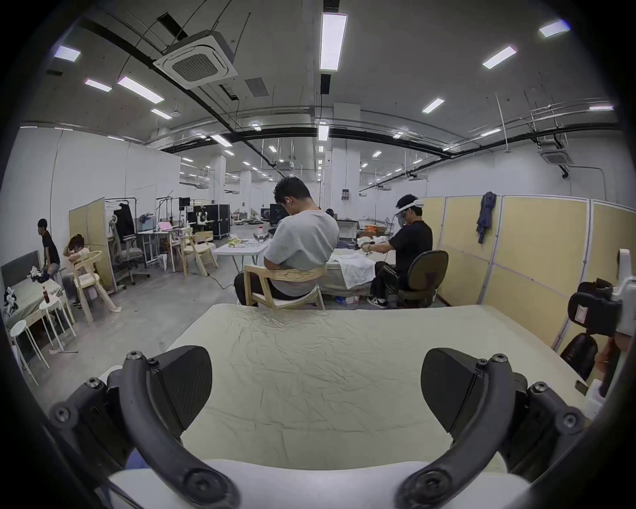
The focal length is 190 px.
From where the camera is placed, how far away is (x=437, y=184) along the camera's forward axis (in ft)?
25.945

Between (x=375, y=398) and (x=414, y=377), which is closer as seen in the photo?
(x=375, y=398)

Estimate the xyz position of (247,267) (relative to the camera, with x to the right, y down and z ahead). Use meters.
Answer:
(-0.480, 0.084, 1.223)

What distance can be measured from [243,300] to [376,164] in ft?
27.723

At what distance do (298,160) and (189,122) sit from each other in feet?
16.858

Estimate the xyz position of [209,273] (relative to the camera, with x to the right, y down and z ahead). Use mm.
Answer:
(-1861, 301, 2869)

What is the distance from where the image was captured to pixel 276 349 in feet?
2.351

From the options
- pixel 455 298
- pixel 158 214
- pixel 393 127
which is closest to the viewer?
pixel 455 298

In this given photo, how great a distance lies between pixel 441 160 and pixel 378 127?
298.5 cm

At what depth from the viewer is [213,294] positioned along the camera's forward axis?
2167 mm

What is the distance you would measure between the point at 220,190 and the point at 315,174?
14.032 ft

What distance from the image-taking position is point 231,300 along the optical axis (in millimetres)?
2069

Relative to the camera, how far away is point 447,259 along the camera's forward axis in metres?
1.364

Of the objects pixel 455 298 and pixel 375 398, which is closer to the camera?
pixel 375 398

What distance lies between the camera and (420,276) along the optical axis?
1396 mm

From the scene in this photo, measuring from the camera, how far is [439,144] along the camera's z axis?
591.5 centimetres

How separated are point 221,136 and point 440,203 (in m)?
6.035

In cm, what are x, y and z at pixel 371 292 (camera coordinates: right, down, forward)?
(61.2, 42.0, 208.8)

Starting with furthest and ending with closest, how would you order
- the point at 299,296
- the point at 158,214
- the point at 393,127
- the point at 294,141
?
1. the point at 294,141
2. the point at 393,127
3. the point at 158,214
4. the point at 299,296

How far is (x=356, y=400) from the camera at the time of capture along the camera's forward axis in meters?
0.480

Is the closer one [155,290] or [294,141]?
[155,290]

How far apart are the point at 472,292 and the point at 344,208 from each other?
527.0cm

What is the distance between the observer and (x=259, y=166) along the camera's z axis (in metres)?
7.843
